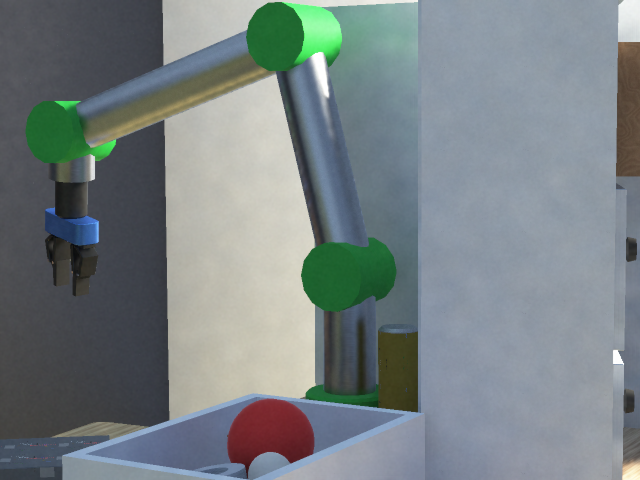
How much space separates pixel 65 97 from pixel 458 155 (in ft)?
11.925

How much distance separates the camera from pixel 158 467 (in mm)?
1141

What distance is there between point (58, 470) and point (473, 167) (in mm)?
482

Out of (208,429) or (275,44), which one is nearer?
(208,429)

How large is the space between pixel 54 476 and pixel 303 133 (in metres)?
0.717

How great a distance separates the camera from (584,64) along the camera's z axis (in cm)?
129.8

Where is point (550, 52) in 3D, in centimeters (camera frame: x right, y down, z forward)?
(21.8, -17.7, 130.1)

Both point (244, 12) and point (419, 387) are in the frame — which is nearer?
point (419, 387)

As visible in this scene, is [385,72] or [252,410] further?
[385,72]

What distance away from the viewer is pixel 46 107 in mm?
2004

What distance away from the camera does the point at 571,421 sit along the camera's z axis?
1.331m

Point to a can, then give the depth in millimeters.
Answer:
(398,367), 1771 millimeters

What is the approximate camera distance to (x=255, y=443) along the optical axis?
1247 mm

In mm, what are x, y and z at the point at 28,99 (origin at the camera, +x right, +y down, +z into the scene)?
(-988, -476, 4658)

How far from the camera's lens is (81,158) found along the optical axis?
2.029 m

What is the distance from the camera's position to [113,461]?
3.812 feet

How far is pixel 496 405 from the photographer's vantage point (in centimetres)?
133.9

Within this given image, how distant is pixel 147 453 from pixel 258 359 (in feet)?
12.189
